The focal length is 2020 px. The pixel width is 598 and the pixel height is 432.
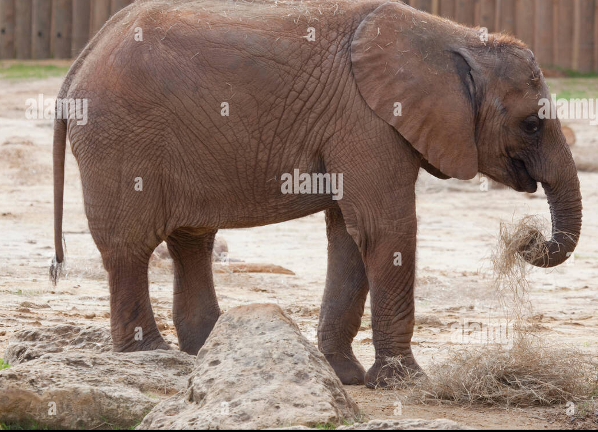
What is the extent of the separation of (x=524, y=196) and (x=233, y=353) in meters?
17.5

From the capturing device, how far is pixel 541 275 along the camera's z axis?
68.8 feet

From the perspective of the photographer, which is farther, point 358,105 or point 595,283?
point 595,283

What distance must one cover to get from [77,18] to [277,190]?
71.3 ft

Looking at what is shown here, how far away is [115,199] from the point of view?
12.3 m

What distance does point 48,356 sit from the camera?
10.9 m

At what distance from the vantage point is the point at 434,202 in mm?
26906

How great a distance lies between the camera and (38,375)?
10.2m

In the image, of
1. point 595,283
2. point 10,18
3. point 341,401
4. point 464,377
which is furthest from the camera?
point 10,18

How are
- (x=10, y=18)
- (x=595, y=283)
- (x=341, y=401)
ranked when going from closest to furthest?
(x=341, y=401) → (x=595, y=283) → (x=10, y=18)

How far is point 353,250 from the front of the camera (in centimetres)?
1328

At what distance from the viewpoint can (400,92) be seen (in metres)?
12.2

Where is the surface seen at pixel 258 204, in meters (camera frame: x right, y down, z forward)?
(-0.26, -0.07, 12.66)

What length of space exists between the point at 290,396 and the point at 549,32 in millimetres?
24029

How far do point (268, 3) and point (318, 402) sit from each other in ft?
14.3

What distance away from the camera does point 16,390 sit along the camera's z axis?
392 inches

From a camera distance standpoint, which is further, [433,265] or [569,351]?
[433,265]

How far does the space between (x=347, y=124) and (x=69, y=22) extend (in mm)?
22526

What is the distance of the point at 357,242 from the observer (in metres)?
12.3

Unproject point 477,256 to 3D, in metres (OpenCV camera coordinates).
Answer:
(1.97, 0.44, 22.25)

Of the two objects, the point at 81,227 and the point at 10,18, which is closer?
the point at 81,227

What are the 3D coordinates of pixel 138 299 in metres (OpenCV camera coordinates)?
(-1.00, 0.52, 12.65)

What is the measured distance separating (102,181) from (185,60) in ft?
2.94
